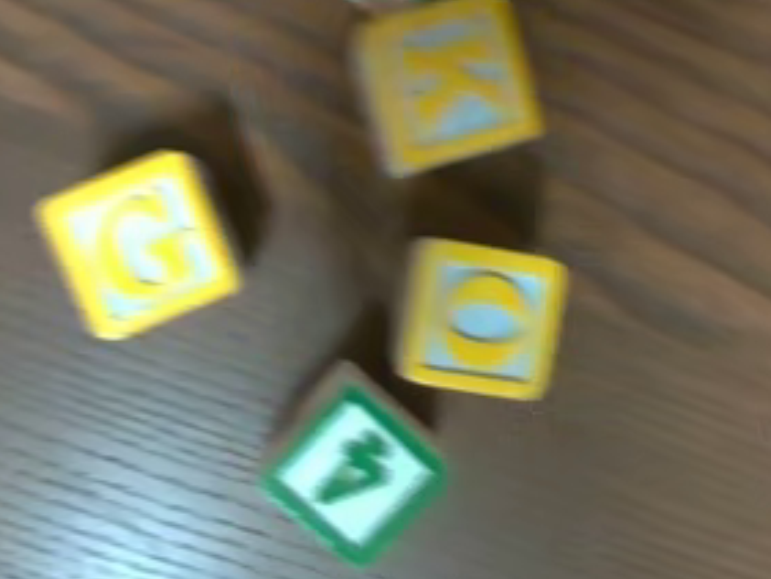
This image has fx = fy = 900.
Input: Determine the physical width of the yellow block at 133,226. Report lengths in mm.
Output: 32
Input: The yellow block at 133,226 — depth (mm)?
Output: 175
